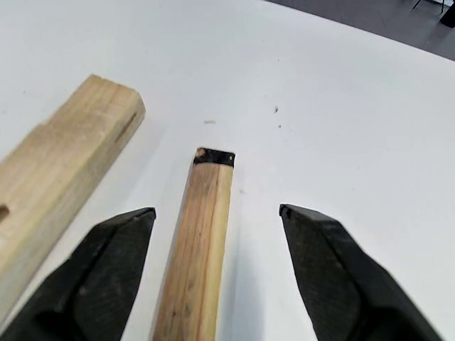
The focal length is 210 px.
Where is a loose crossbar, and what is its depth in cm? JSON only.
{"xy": [196, 270], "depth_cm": 10.4}
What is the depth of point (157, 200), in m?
0.137
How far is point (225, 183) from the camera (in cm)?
13.0
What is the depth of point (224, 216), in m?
0.121
